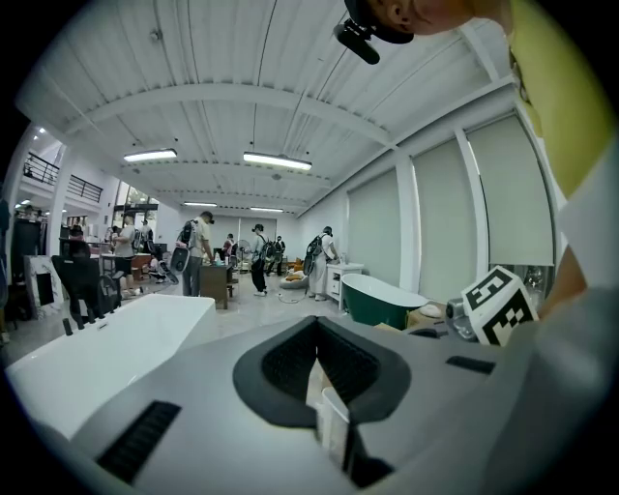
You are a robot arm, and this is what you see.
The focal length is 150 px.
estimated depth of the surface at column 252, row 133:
192cm
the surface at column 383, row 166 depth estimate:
230cm
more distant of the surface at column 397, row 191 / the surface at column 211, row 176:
The surface at column 211, row 176
